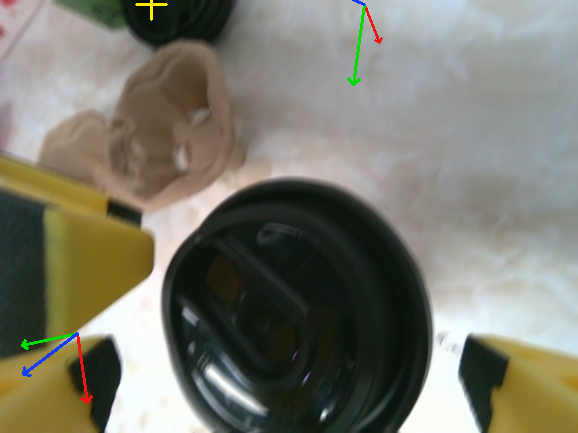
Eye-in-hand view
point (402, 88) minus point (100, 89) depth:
-13.6 cm
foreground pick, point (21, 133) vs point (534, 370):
Point (534, 370)
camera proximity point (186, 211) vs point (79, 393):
Point (79, 393)
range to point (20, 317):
8.4 cm
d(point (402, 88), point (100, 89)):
28.9 cm
